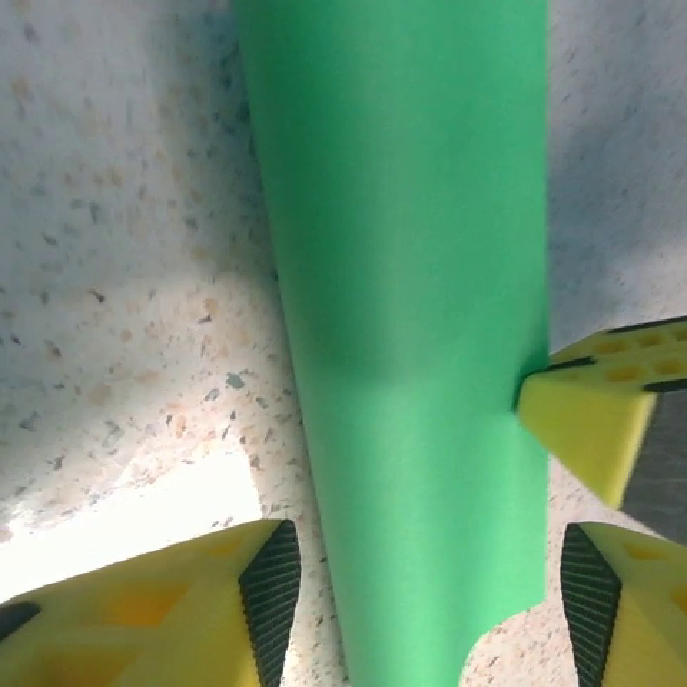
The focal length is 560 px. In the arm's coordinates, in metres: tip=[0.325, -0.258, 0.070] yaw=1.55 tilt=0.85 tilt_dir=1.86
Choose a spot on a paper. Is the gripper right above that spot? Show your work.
Paper: pixel (410, 286)
Spot straight below the gripper: (248, 445)
Offset right in the image ≈ 0.027 m
Offset up in the image ≈ 0.039 m
Image right, in the arm's axes = (cos(yaw), sin(yaw)) = (cos(1.55), sin(1.55)) = (0.021, 1.000)
Image up, in the arm's axes = (-sin(yaw), cos(yaw)) = (-1.000, 0.021)
Move = offset right × image right + offset up × image up = 0.027 × (0.021, 1.000) + 0.039 × (-1.000, 0.021) = (-0.038, 0.028) m
Goal = tip + move = (0.325, -0.258) + (-0.038, 0.028) = (0.287, -0.230) m
Length of the move = √((-0.038)² + 0.028²) = 0.047 m
Lined up (within 0.02 m)? 0.047 ≥ 0.02, so no
